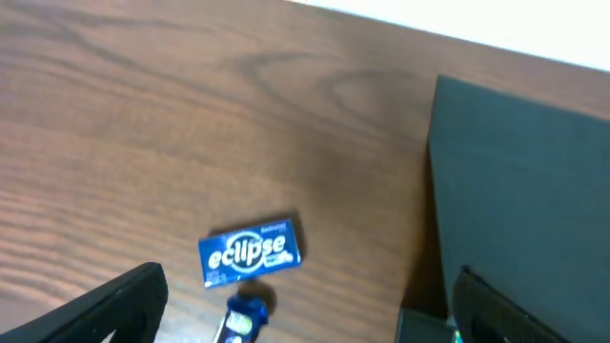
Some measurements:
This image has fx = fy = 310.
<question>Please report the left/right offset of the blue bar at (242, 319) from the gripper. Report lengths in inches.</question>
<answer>Left 2 inches.</answer>
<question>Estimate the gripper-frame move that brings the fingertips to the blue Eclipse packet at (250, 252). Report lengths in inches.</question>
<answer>Left 2 inches, down 4 inches, forward 5 inches.</answer>
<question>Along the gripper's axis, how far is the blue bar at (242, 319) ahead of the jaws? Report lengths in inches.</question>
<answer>3 inches.</answer>
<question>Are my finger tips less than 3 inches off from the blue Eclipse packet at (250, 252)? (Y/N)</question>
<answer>N.</answer>
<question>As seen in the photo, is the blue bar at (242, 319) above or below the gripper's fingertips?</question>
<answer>Below.</answer>
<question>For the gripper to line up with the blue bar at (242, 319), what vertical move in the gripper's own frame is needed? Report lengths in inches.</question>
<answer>Down 5 inches.</answer>
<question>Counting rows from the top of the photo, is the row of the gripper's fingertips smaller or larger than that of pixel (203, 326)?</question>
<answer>Smaller.</answer>
